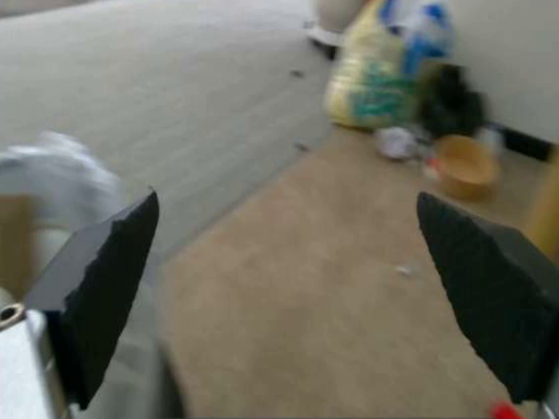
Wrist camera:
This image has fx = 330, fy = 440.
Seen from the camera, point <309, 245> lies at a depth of 74.7 cm.
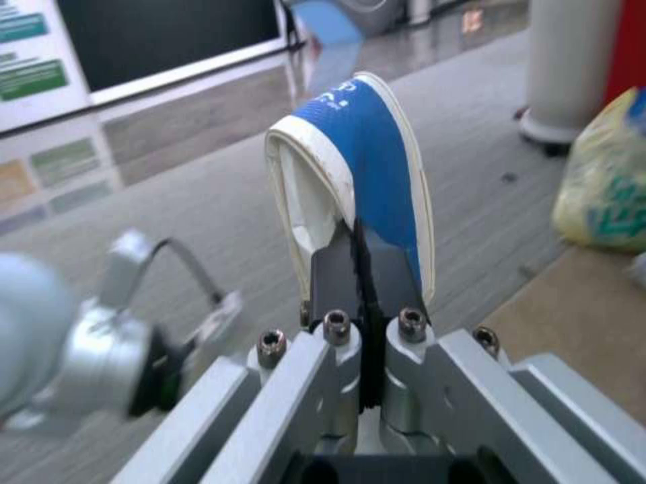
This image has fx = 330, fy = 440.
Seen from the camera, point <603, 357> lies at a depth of 68.5 cm.
